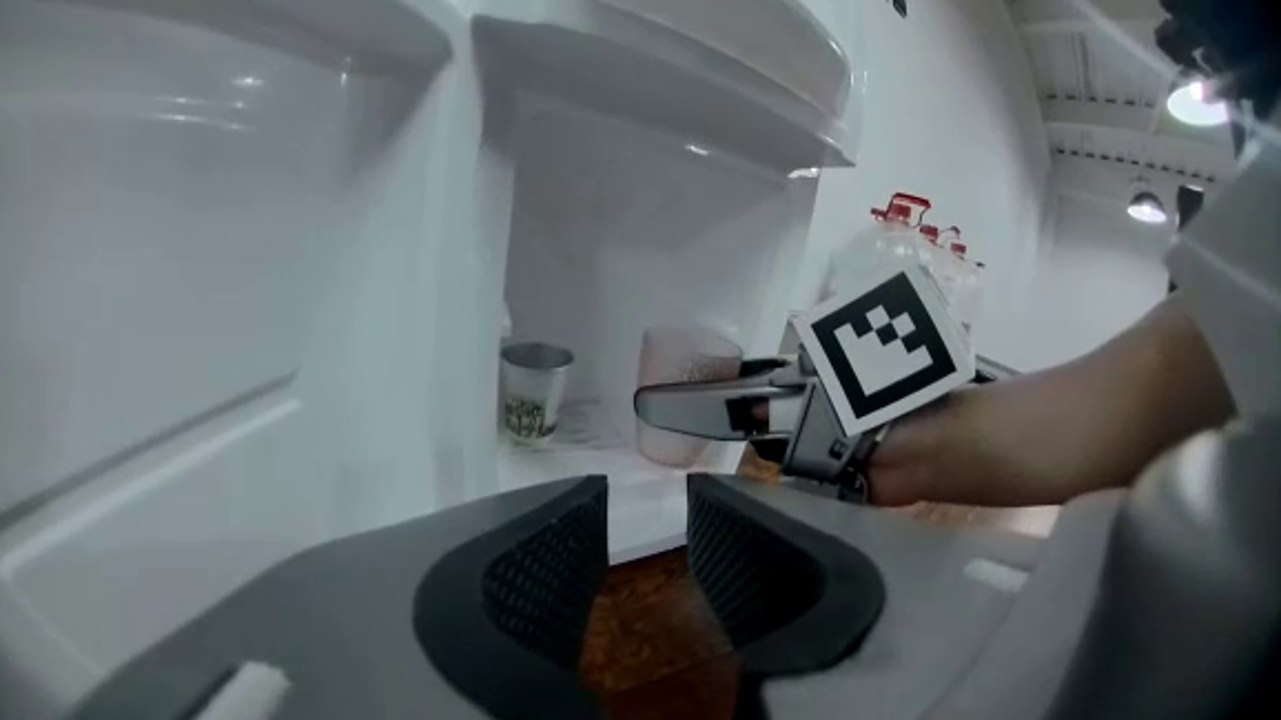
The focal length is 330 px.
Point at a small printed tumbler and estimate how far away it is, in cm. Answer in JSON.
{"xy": [533, 393], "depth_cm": 30.4}
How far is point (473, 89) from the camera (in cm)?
13.9
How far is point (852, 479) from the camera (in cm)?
14.5
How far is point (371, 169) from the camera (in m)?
0.12
